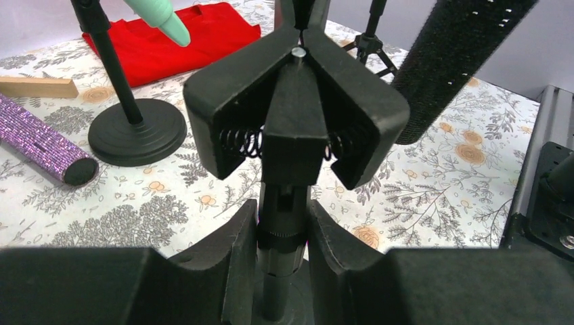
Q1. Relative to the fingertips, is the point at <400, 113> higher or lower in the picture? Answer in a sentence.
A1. In the picture, the point at <400, 113> appears higher than the fingertips.

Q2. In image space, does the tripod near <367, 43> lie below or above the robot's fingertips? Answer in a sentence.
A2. In the camera image, the tripod near <367, 43> is above the robot's fingertips.

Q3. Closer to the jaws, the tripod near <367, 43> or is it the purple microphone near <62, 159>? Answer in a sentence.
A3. Out of the tripod near <367, 43> and the purple microphone near <62, 159>, the TCP is closer to the purple microphone.

